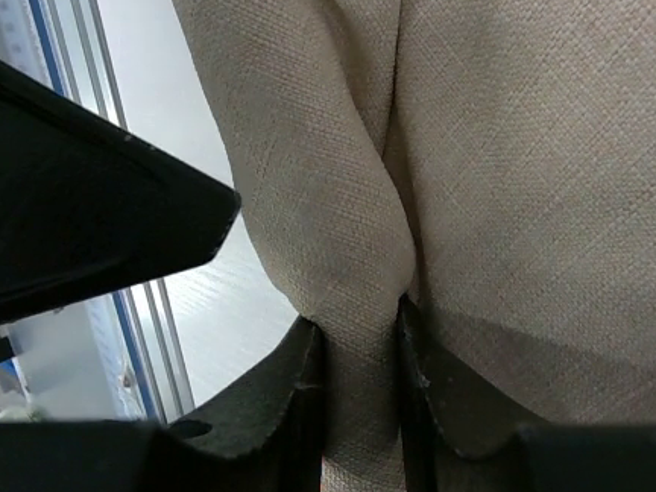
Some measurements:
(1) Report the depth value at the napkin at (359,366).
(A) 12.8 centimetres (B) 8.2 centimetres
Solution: A
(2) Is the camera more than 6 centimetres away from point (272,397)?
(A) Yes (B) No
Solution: A
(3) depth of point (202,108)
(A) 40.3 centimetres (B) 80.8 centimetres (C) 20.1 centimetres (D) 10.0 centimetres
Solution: C
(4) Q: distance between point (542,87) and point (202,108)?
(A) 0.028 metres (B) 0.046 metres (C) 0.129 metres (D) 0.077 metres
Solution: C
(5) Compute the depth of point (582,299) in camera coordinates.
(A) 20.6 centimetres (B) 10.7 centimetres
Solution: B
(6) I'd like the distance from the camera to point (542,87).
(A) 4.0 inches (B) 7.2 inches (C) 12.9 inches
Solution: A
